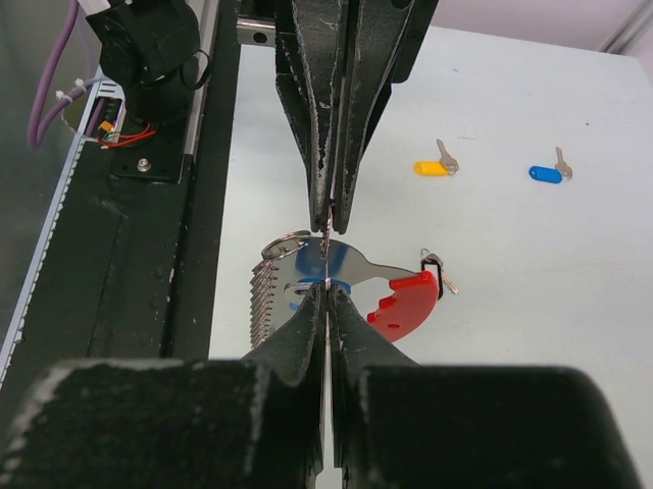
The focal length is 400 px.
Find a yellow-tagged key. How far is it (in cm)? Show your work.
Location: (424, 168)
Endpoints: (414, 168), (446, 168)
Apparent size = 446 − 414 = 32 px
Real size ≈ 4.2 cm
Distance = focal length × real size / apparent size = 400 × 4.2 / 32 = 52.5 cm
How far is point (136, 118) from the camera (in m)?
0.45
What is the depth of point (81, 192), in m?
0.41
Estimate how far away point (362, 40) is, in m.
0.13
